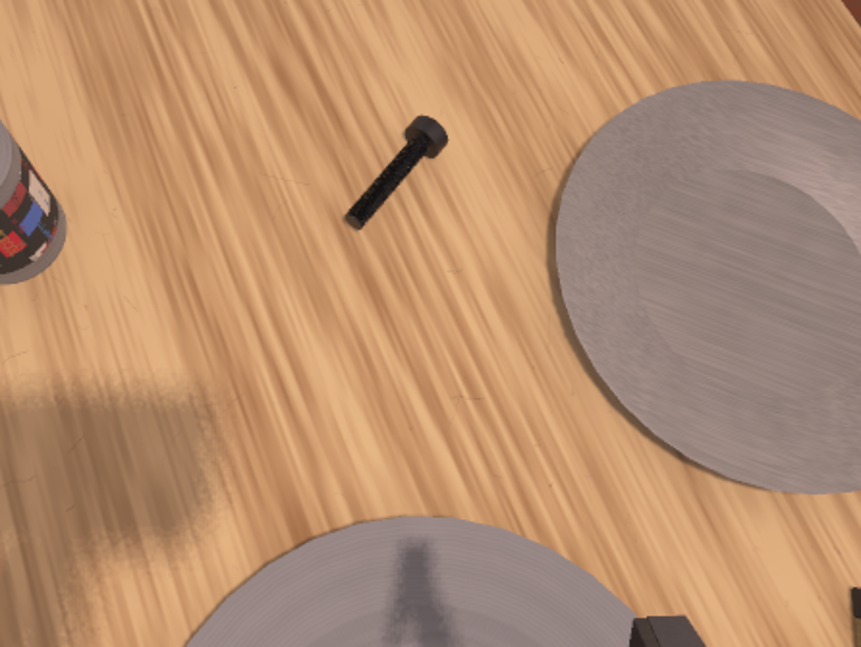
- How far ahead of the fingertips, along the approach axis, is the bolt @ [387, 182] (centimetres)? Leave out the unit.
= 29.1
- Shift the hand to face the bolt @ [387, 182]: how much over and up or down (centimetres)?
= right by 2.6, then up by 0.2
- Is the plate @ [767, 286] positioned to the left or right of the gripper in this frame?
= right
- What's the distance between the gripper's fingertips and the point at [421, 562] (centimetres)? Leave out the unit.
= 22.5
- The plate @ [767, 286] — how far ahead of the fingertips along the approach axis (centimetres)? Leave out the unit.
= 27.8
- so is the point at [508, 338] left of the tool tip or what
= No.
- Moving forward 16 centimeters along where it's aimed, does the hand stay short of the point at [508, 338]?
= Yes.
